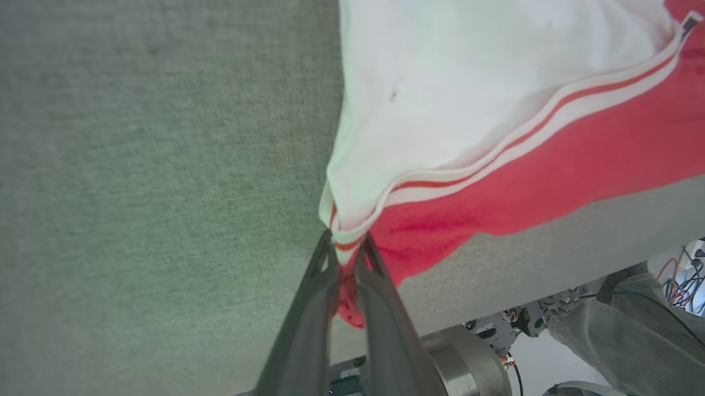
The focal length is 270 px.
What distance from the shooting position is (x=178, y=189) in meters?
0.09

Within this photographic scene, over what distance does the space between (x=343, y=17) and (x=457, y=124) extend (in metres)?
0.06

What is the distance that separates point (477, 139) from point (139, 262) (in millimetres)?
138

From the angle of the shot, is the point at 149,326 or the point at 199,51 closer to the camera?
the point at 199,51

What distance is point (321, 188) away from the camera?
101 millimetres

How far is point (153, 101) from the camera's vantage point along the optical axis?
3.14 inches

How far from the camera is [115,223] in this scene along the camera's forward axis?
9.1 centimetres

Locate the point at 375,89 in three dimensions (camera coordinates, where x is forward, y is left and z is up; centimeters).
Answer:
(8.9, -0.8, 3.3)

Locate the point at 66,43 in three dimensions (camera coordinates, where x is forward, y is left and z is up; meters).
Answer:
(0.070, 0.079, 0.041)

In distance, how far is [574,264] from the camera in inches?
8.22

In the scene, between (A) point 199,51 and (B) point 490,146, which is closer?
(A) point 199,51

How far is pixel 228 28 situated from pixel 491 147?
0.337 ft

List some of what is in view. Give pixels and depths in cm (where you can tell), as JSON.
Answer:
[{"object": "red cloth", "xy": [551, 182]}, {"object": "white sleeve", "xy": [468, 99], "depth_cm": 9.8}]

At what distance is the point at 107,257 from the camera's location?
96 millimetres

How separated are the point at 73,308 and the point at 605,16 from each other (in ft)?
0.77

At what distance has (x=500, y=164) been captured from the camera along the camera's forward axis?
11.2 cm

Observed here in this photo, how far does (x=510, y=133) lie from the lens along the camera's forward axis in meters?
0.11
